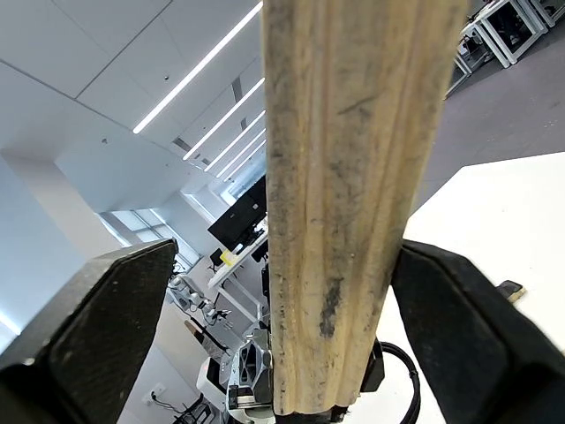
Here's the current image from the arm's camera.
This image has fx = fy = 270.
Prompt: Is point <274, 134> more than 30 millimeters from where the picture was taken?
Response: yes

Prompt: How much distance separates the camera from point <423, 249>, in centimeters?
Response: 7.7 centimeters

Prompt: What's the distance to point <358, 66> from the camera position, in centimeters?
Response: 5.4 centimeters

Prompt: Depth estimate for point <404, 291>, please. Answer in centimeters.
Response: 8.4 centimeters

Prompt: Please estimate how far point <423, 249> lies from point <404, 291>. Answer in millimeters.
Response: 16 millimeters

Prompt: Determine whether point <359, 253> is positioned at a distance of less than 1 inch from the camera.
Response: no

